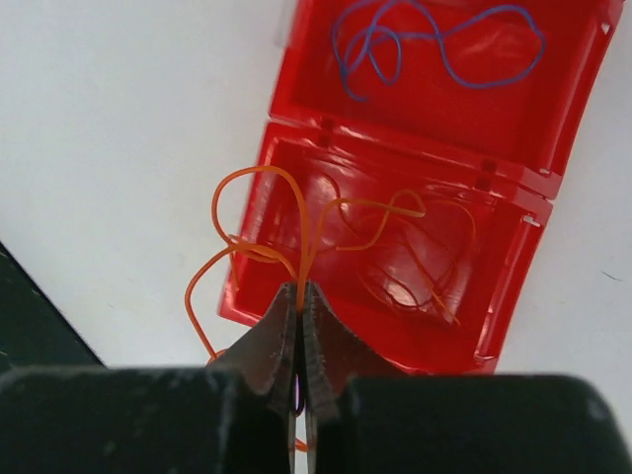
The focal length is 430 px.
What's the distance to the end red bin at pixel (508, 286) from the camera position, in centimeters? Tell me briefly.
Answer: It's about 27.4 cm away.
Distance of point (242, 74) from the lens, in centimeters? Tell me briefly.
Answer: That's 32.2 cm.
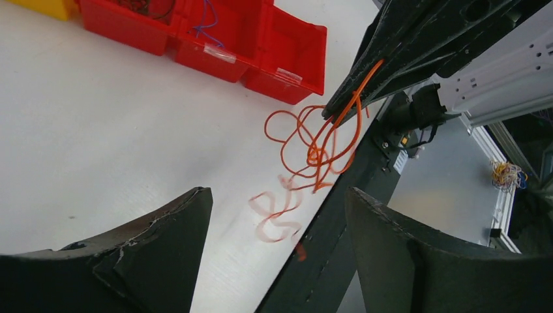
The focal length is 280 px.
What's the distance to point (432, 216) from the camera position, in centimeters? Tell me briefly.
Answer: It's about 68.6 cm away.
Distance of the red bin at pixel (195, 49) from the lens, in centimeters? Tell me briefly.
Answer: That's 38.8 cm.
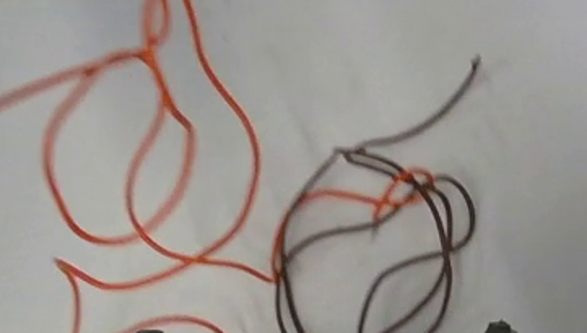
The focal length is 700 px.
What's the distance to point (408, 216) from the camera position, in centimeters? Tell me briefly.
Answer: It's about 23.4 cm away.
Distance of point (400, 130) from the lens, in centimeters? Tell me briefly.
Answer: That's 24.8 cm.
